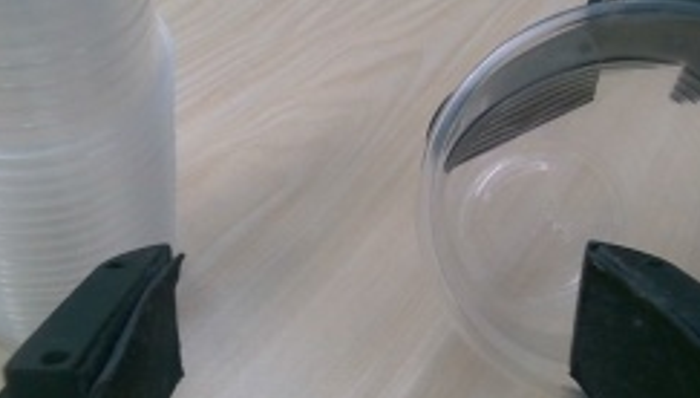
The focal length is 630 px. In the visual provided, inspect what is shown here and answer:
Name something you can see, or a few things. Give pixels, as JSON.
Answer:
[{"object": "cup", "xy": [640, 188]}]

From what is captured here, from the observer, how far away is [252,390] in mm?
201

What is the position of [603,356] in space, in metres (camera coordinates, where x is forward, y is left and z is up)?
(0.095, -0.038, -0.024)

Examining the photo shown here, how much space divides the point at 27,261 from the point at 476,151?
11.6 cm

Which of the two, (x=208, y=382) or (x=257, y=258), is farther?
(x=257, y=258)

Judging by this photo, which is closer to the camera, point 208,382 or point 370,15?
point 208,382

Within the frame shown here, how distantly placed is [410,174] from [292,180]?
5.5cm

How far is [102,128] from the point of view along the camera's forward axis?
13.8 cm

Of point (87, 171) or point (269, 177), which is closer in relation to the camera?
point (87, 171)

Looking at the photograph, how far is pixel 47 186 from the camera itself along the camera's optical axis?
0.138 metres

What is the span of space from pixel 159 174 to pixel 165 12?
0.181 metres

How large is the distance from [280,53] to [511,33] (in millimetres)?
145

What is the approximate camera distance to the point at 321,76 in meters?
0.316

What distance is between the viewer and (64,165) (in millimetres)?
137

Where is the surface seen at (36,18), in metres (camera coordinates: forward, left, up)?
(0.115, 0.058, 0.033)

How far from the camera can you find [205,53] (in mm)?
308

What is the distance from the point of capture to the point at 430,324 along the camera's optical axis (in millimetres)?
234

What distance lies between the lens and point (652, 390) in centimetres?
8.3
